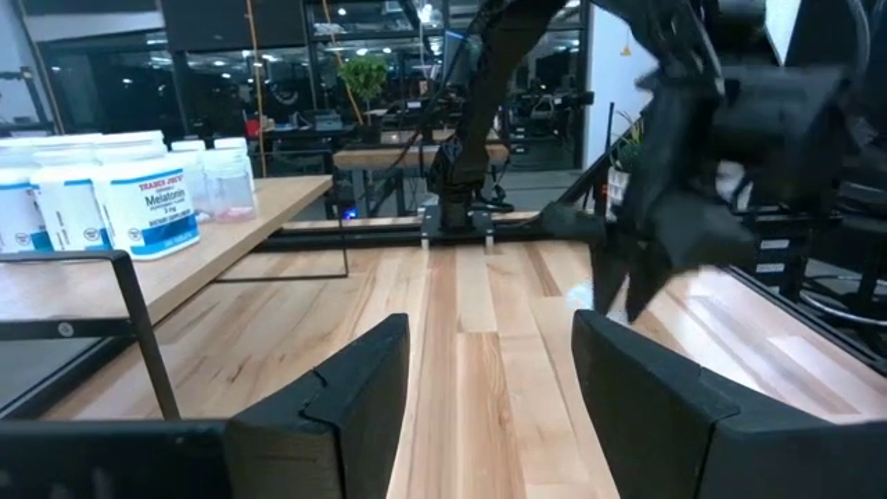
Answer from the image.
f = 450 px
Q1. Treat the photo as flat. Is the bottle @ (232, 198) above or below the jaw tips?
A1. Above

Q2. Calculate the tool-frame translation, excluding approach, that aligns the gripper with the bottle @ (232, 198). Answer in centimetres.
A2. Left by 20.4 centimetres, down by 3.4 centimetres

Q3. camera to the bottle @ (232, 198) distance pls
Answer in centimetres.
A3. 40.0 centimetres

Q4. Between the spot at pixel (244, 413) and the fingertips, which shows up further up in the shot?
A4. The fingertips

